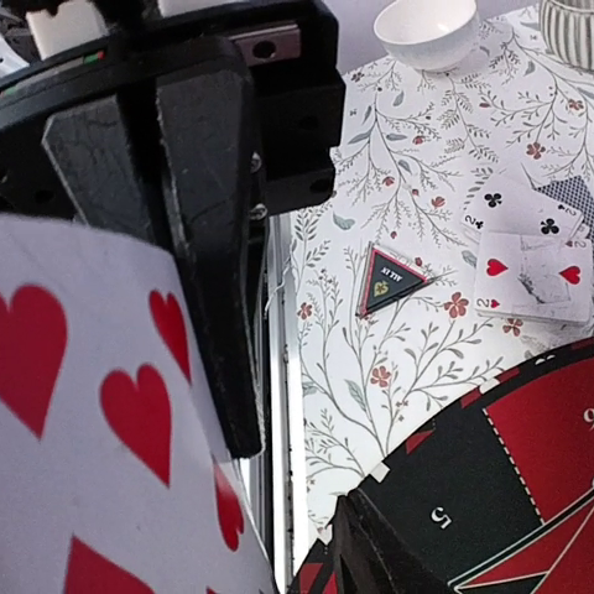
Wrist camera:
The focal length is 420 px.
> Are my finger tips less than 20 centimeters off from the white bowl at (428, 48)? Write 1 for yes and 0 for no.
0
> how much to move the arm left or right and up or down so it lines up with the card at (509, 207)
Right: 20.1 centimeters; up: 2.9 centimeters
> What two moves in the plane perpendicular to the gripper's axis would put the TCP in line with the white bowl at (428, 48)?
Right: 17.6 centimeters; up: 16.1 centimeters
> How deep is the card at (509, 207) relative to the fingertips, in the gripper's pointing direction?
Around 22.0 centimeters
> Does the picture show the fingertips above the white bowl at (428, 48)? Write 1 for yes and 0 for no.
0
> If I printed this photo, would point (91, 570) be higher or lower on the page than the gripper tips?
Lower
